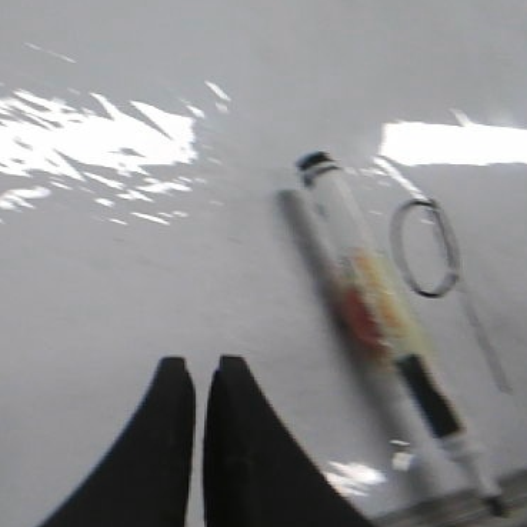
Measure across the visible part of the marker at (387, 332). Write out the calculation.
Actual size ~ 12.1 cm
Edge pixels: (301, 161), (451, 459)
Apparent size = sqrt((451 - 301)**2 + (459 - 161)**2) = 334 px
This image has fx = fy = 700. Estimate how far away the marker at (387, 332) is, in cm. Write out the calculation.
Depth = focal length * actual size / apparent size = 700 * 12.1 / 334 = 25.4 cm
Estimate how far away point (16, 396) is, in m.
0.211
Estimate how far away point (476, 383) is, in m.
0.298
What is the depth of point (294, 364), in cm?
25.8
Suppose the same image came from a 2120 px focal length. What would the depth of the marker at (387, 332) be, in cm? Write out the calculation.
Depth = focal length * actual size / apparent size = 2120 * 12.1 / 334 = 76.8 cm
